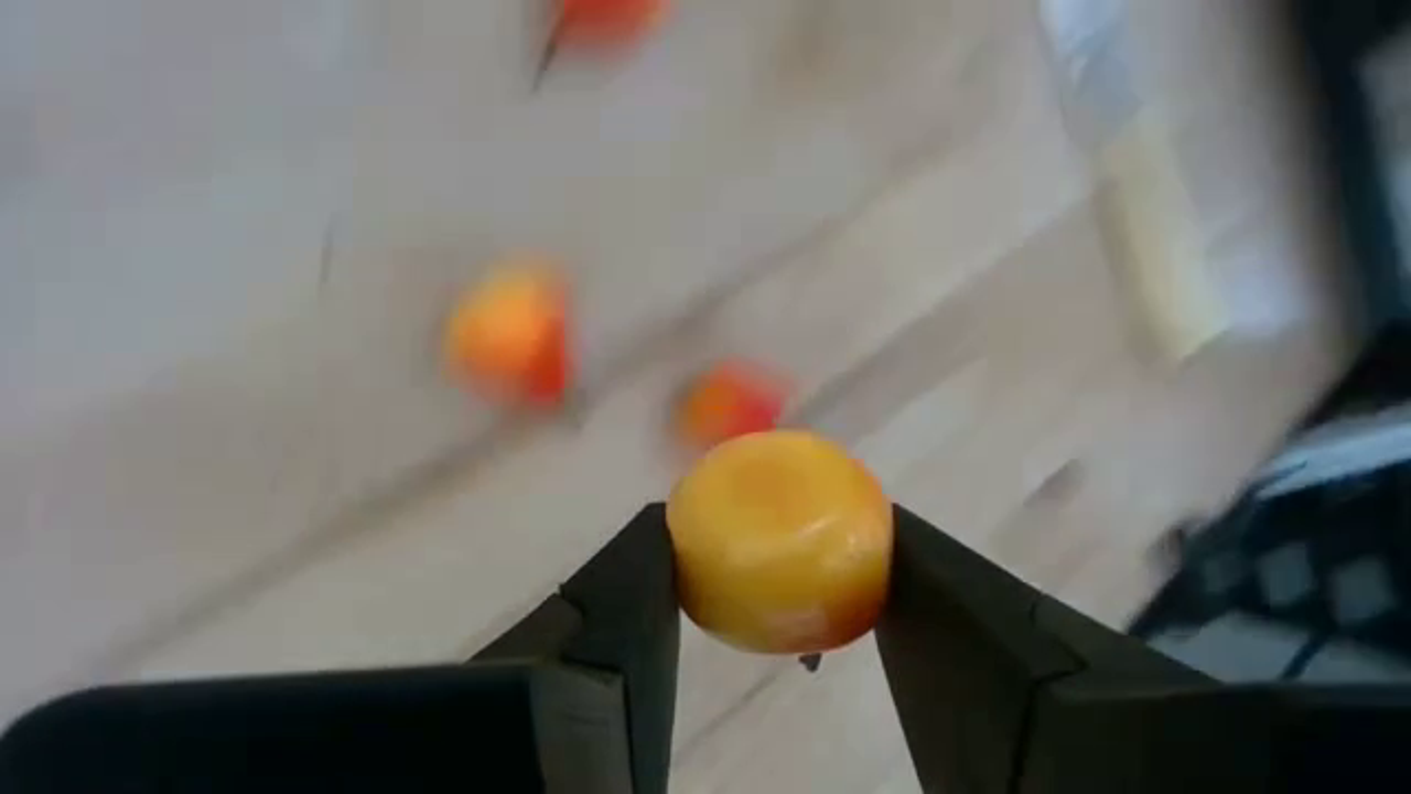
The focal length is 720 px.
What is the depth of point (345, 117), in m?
0.17
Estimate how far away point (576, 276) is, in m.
0.20
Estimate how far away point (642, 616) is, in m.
0.07
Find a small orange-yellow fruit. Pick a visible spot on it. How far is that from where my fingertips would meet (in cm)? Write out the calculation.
Where the fingertips would meet: pixel (777, 529), depth ≈ 11.0 cm
Small orange-yellow fruit: pixel (777, 508), depth ≈ 9.0 cm
Ahead = object depth - fingertip depth = 9.0 - 11.0 = -2.0 cm
Right of the fingertips ≈ -0.2 cm
Down from the fingertips ≈ -0.6 cm
Distance = sqrt(ahead^2 + right^2 + down^2) = sqrt((-2.0)^2 + (-0.2)^2 + (-0.6)^2) = 2.1 cm
